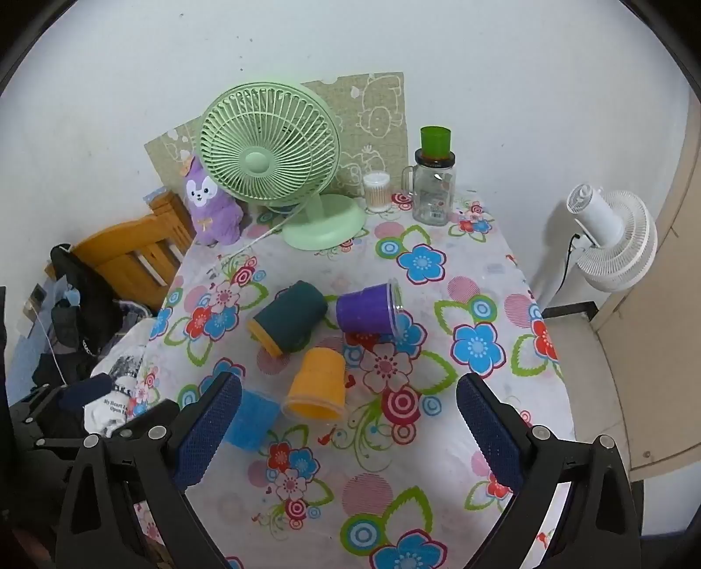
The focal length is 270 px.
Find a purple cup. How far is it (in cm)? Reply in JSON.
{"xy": [368, 310], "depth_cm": 33.4}
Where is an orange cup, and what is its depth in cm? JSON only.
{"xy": [317, 392], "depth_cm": 26.8}
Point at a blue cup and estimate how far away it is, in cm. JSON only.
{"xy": [256, 413], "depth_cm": 27.5}
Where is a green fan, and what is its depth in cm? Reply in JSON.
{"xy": [268, 143], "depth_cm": 29.3}
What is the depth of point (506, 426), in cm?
6.9
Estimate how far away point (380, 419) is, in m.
0.303
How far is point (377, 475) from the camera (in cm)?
26.2
